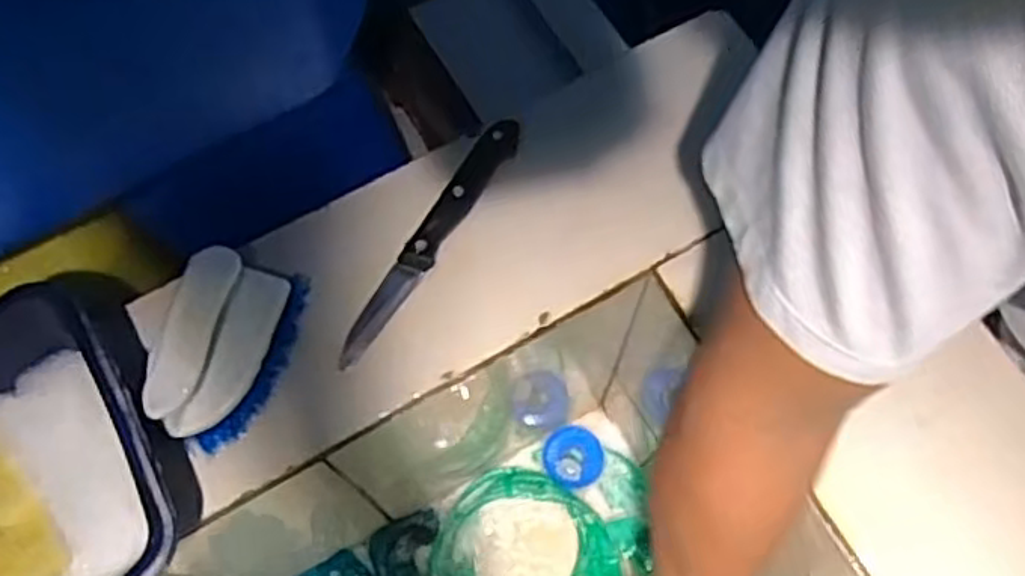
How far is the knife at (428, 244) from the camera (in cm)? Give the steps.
Edges: (517, 120), (338, 366)
Physical size parallel to the image plane ≈ 17.8 cm
Size in pixels = √((517 − 338)² + (366 − 120)²) = 304 px
Focal length ≈ 900 px
Depth = focal length × physical size ÷ size in pixels = 900 × 17.8 ÷ 304 = 52.7 cm
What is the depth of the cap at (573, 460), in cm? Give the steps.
Edges: (574, 424), (574, 489)
Physical size parallel to the image plane ≈ 6.0 cm
Size in pixels = 489 − 424 = 65 px
Depth = focal length × physical size ÷ size in pixels = 900 × 6.0 ÷ 65 = 83.1 cm
